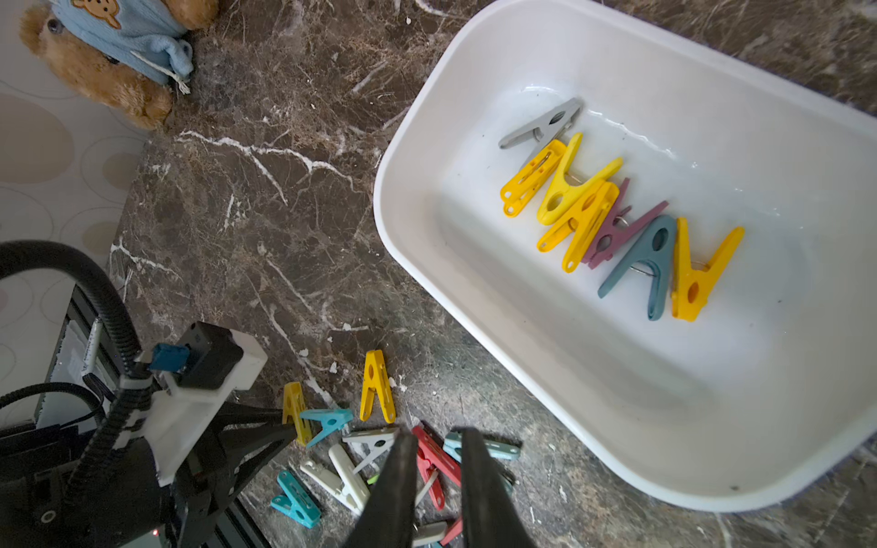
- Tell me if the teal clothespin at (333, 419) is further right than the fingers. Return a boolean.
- false
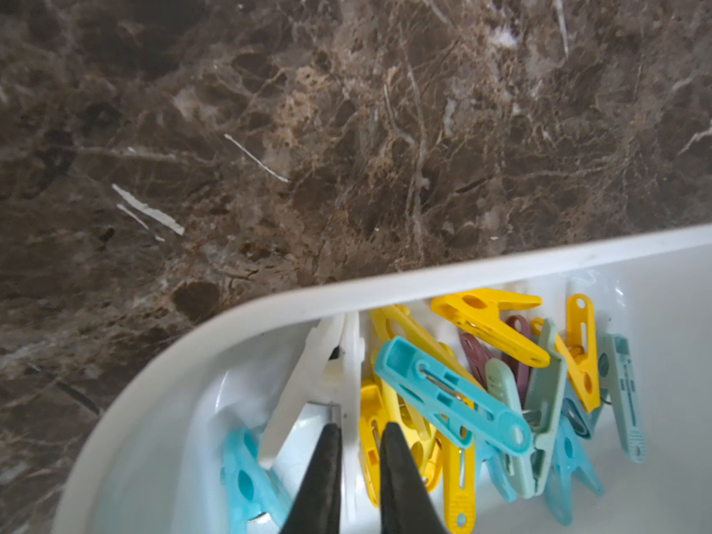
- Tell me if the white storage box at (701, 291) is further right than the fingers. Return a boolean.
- true
